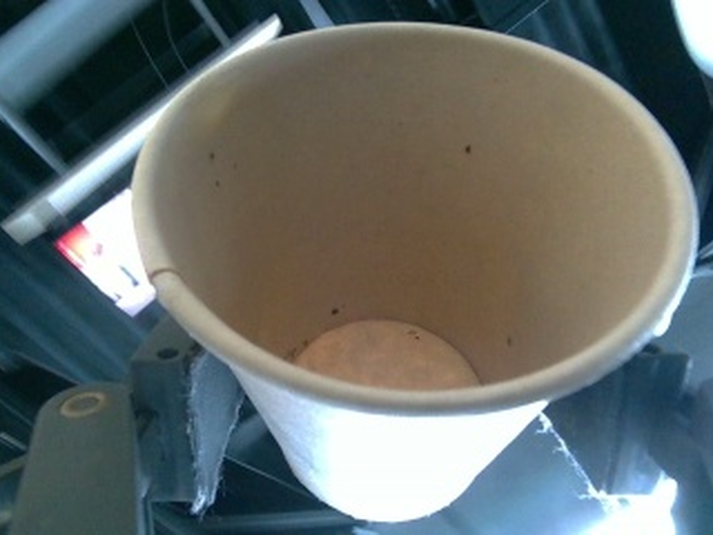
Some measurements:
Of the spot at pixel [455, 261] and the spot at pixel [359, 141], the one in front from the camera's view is the spot at pixel [359, 141].
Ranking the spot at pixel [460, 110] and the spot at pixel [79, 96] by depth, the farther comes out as the spot at pixel [79, 96].
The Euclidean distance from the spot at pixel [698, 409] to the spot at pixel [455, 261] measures 7 centimeters.
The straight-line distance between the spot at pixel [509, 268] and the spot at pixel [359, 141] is 4 centimeters.
